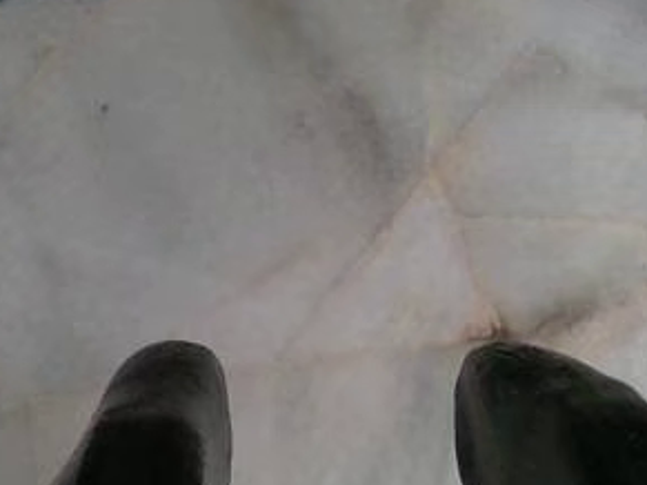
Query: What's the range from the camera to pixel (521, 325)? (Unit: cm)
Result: 70.0cm
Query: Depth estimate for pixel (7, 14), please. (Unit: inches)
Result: 30.0in
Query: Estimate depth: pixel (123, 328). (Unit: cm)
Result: 68.2cm
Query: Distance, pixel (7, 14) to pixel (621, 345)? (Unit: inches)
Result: 22.3in
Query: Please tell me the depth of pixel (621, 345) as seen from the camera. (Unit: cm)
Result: 70.0cm
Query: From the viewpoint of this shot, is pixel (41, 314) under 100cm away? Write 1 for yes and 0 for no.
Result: 1
